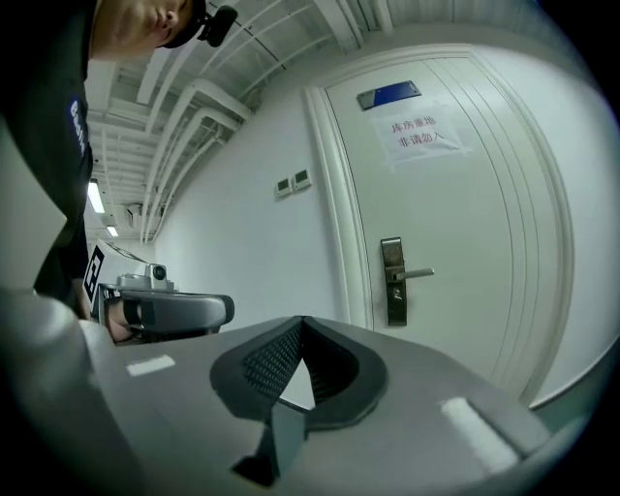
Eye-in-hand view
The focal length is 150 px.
Hey, which is nearer the camera, pixel <230, 158> or pixel <396, 125>? Pixel <396, 125>.
Quick one: depth of pixel <439, 306>? Report lengths in centimetres. 40.8 centimeters.
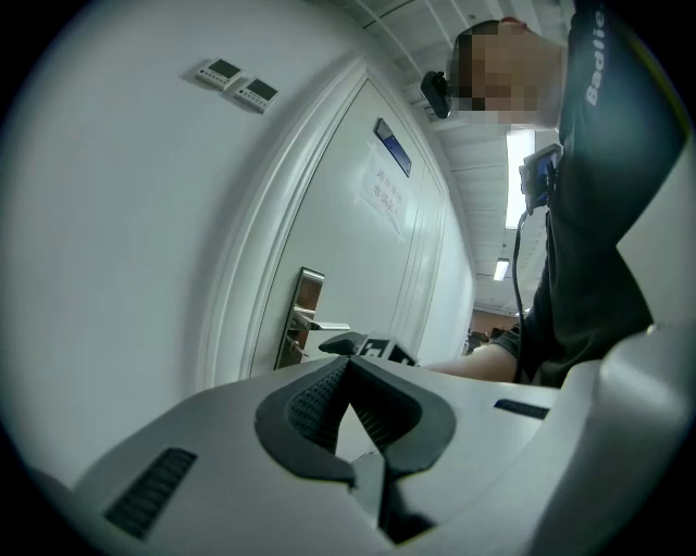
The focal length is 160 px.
Hey, which is nearer the camera, the paper notice seen at <383, 189> or pixel <282, 272>? Pixel <282, 272>.
Quick one: depth of pixel <328, 152>? Report lengths in centimetres. 40.2 centimeters.
